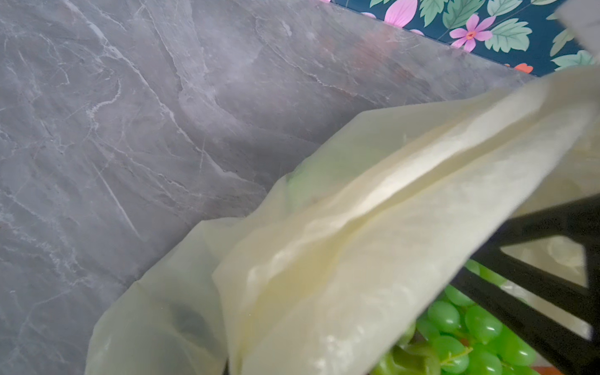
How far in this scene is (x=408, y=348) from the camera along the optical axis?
0.16 m

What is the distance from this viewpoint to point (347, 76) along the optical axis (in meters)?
0.34

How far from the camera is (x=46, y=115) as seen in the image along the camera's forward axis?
18.4 centimetres

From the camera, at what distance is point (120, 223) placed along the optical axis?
6.99 inches

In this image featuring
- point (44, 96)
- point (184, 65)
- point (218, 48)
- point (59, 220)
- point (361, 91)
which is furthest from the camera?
point (361, 91)

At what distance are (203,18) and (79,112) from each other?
0.535ft

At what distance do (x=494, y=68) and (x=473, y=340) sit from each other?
421 millimetres

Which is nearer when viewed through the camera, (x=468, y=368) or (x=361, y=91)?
(x=468, y=368)

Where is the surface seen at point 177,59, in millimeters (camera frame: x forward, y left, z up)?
(251, 119, 115)

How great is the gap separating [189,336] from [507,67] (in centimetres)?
56.8

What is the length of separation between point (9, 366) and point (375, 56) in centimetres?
42.6

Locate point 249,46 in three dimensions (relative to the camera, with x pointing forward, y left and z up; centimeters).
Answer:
(29.5, 5.7, 14.3)

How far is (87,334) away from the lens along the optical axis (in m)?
0.15

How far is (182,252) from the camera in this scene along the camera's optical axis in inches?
7.22

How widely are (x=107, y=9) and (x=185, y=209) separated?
0.21 m

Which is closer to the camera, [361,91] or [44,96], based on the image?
[44,96]

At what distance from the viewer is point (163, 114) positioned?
22.2cm

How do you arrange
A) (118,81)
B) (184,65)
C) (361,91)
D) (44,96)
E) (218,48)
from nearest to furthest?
(44,96) → (118,81) → (184,65) → (218,48) → (361,91)

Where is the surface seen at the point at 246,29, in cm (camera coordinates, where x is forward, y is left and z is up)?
(30.4, 6.2, 16.6)

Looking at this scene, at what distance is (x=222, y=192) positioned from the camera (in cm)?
21.6

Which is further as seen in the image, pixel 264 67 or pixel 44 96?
pixel 264 67

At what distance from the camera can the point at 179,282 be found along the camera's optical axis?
17.6 cm

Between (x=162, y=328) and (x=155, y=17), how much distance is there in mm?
270
